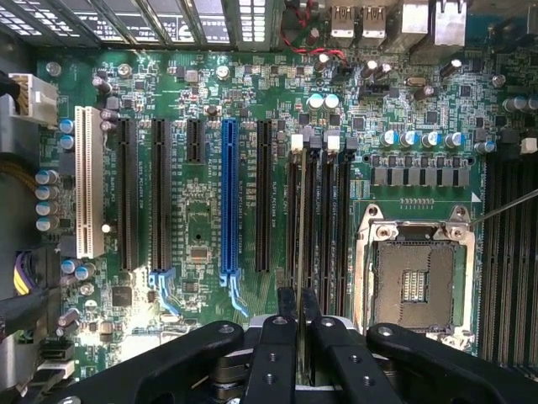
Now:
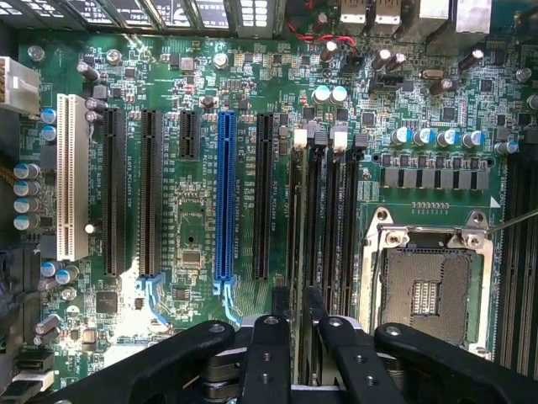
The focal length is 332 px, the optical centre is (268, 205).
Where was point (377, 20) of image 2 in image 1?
[364, 34]
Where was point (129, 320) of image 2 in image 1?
[143, 312]
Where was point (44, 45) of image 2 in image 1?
[61, 61]
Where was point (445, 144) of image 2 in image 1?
[429, 145]
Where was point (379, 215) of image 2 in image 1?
[370, 210]
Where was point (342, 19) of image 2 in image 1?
[333, 34]
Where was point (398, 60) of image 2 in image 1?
[384, 69]
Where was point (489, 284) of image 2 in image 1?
[472, 273]
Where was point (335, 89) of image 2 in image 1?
[328, 97]
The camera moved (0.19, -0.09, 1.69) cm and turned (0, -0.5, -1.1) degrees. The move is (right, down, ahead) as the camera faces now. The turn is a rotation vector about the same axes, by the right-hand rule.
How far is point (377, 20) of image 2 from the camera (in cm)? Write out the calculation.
Same point in image 1: (364, 34)
Lens distortion: small
Without the rotation = (364, 34) rotated by (0, 0.5, 1.1) degrees = (370, 35)
Disparity in y = 35 - 20 = 15 px
Pixels from centre = 35 - 205 = -170 px
Depth = (focal length * move down - pixels from centre * move ahead) / disparity = (332 * (-0.09) - (-170) * 1.69) / 15 = (-29.88 - (-287.3)) / 15 = 257.42 / 15 = 17.2 cm
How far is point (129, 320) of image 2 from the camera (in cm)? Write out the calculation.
Same point in image 1: (143, 312)
Lens distortion: small
Without the rotation = (143, 312) rotated by (0, 0.5, 1.1) degrees = (144, 309)
Disparity in x = 144 - 129 = 15 px
Pixels from centre = 144 - 268 = -124 px
Depth = (focal length * move right - pixels from centre * move ahead) / disparity = (332 * 0.19 - (-124) * 1.69) / 15 = (63.08 - (-209.56)) / 15 = 272.64 / 15 = 18.2 cm
